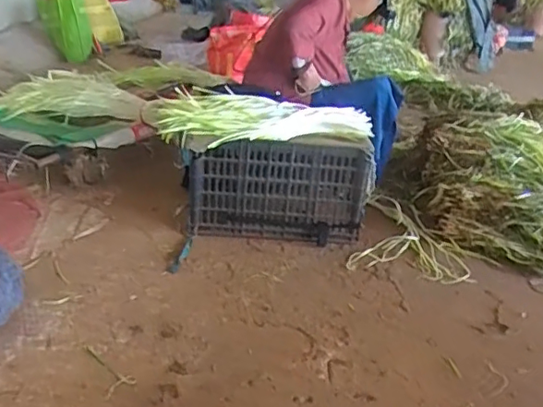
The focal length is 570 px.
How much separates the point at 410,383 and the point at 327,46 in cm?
119.5

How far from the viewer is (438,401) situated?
1.10 m

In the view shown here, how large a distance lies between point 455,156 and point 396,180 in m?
0.25

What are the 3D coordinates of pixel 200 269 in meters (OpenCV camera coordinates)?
(-0.187, 0.173, 1.502)

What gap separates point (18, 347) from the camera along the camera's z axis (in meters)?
1.17

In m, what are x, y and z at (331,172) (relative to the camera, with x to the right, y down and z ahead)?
(0.173, -0.090, 1.624)

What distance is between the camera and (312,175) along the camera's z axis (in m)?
1.63

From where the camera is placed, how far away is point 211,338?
4.027 feet

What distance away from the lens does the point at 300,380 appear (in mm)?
1122

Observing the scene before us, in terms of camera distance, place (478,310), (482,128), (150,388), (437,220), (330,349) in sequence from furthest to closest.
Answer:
(482,128), (437,220), (478,310), (330,349), (150,388)

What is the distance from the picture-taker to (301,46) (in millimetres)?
1819

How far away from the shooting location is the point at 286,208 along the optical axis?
1643mm

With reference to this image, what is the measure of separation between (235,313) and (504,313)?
0.66 metres

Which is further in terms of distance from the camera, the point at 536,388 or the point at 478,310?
the point at 478,310

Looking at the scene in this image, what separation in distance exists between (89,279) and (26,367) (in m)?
0.33

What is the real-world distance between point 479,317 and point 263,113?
0.79m

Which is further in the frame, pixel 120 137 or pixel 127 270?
pixel 120 137

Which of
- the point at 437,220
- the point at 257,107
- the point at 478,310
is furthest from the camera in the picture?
the point at 437,220

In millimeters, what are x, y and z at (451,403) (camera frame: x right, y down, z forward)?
(345, 385, 1092)

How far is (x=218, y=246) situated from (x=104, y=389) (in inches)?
23.23

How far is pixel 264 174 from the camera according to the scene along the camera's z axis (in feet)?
5.27

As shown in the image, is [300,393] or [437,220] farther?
[437,220]

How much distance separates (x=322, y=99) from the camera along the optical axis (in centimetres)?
187.2
